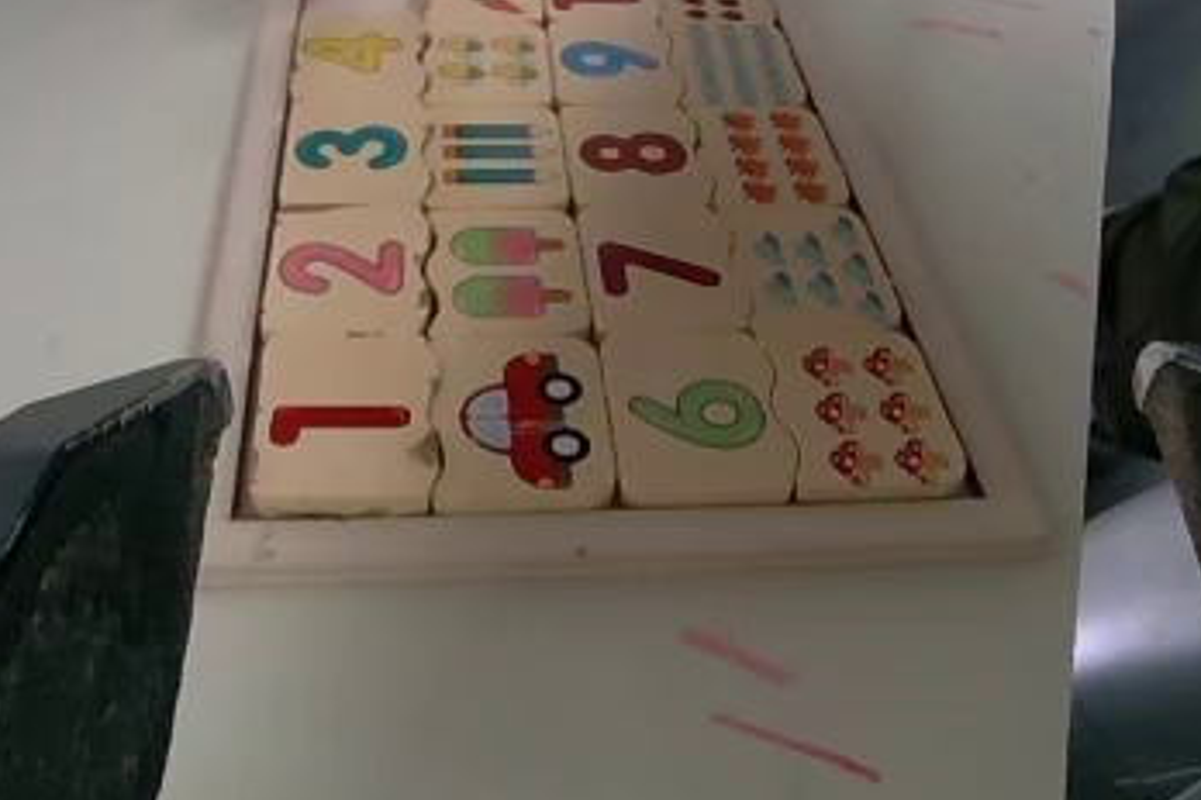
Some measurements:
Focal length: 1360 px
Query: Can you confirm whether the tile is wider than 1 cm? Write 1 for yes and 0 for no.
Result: 1
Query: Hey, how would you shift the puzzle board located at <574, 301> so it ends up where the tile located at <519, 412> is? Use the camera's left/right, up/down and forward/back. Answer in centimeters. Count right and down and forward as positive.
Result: (-0.9, 1.7, -2.2)
